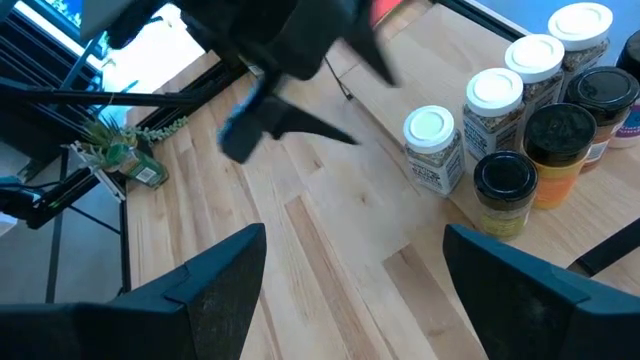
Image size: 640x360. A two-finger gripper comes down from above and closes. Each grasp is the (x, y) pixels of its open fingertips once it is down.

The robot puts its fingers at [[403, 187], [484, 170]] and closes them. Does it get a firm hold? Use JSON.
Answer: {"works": false, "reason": "misses"}

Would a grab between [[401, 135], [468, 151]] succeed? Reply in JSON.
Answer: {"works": true}

